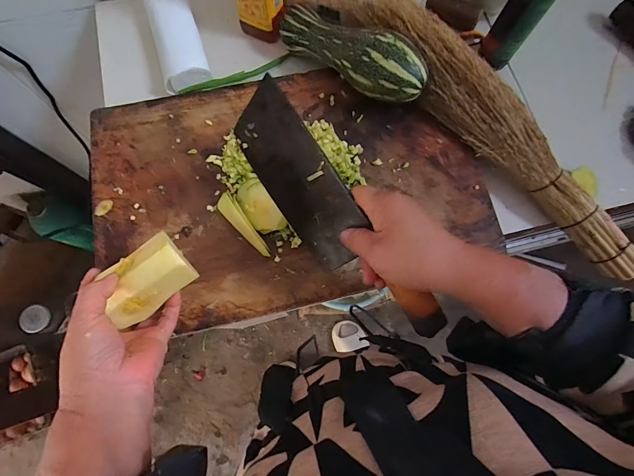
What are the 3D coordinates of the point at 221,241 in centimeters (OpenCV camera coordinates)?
(-11.5, 0.5, 40.3)

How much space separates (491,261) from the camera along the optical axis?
0.803 ft

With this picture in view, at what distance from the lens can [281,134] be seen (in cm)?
32.1

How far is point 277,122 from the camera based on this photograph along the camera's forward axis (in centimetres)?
31.7

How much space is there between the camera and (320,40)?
0.432m

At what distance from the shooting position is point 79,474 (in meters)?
0.212

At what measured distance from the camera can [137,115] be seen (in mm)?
443

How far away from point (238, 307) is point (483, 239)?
0.309 meters

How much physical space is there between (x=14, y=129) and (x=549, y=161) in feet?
3.221

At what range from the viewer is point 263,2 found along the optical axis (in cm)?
43.9

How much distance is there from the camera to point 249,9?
0.460 meters

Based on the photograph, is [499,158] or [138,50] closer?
[499,158]

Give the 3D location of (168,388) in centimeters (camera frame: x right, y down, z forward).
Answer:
(-51.6, 52.3, 115.7)

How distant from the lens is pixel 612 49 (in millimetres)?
490

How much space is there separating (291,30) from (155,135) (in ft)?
0.756

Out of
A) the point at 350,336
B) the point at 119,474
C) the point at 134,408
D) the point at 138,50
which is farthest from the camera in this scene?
the point at 350,336

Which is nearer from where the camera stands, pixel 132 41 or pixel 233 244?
pixel 233 244

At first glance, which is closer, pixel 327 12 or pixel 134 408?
pixel 134 408

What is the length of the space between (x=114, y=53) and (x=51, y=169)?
59.4 cm

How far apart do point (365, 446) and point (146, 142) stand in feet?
1.376

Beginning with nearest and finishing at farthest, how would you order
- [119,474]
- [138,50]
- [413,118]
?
[119,474]
[413,118]
[138,50]

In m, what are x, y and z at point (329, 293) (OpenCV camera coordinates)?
(0.015, 0.065, 0.391)

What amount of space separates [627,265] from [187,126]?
1.885 feet
